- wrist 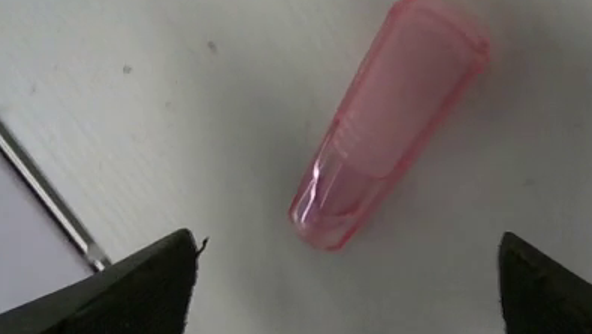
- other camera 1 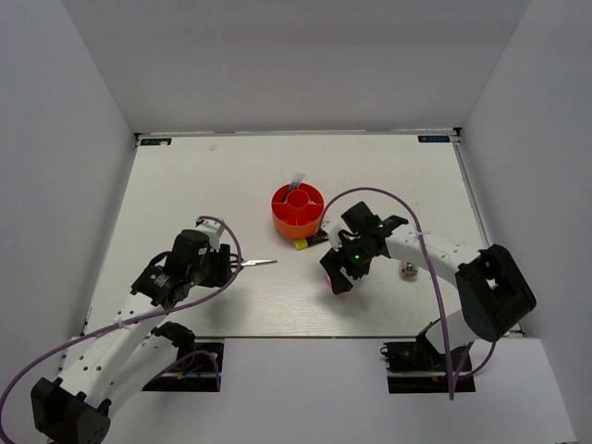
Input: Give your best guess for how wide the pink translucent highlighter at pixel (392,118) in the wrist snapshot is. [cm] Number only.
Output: 2.5
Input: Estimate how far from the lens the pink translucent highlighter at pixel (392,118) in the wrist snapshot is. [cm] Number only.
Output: 15.5
